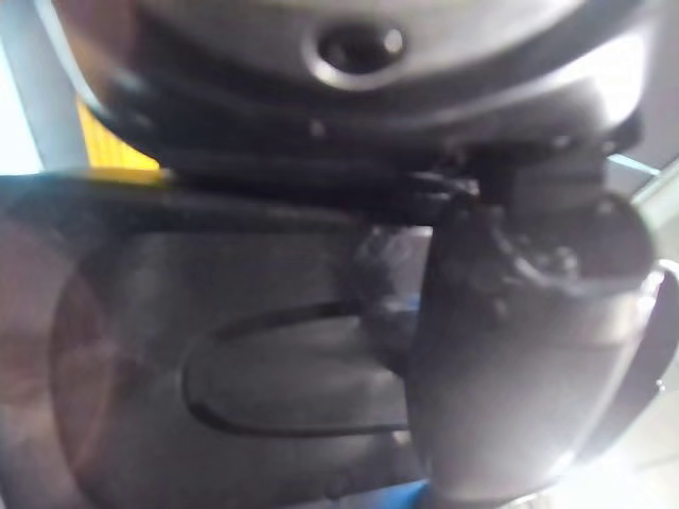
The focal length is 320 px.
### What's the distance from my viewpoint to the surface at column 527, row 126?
1.8 in

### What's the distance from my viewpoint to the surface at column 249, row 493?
3.2 in

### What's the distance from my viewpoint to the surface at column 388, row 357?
3.2 in

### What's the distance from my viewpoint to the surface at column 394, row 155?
2.1 in

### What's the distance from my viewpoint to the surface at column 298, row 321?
3.0 in

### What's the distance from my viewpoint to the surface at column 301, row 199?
2.7 in

